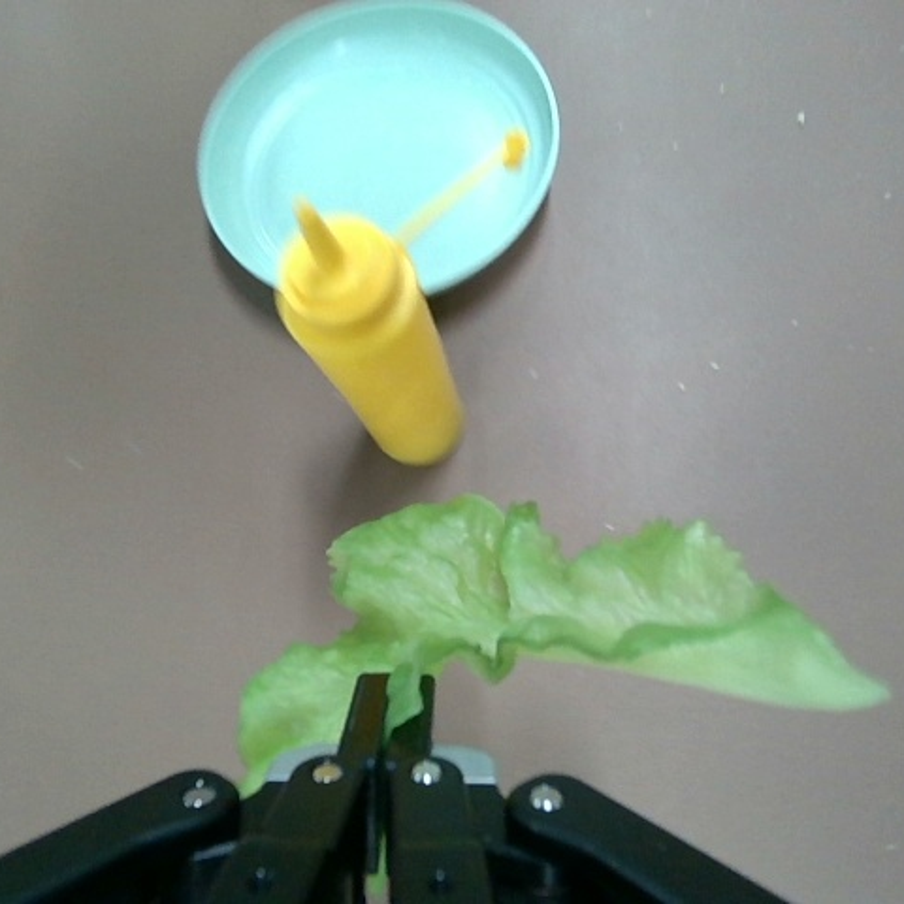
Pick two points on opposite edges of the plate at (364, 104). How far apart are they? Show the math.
True span ≈ 19.8 cm
Opposite edges: (200, 141), (556, 150)
Span in the image = √((556 − 200)² + (150 − 141)²) = 356 px
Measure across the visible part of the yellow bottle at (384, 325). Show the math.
True span ≈ 4.3 cm
Opposite edges: (308, 354), (428, 309)
Span in the image = √((428 − 308)² + (354 − 309)²) = 128 px
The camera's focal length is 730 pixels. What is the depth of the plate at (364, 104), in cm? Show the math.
Depth = focal length × true span ÷ span in the image = 730 × 19.8 ÷ 356 = 40.6 cm
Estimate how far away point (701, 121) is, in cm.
40.1
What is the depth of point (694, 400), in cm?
35.7
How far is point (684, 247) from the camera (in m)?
0.381
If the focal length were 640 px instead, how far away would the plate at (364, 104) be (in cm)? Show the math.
Depth = focal length × true span ÷ span in the image = 640 × 19.8 ÷ 356 = 35.6 cm
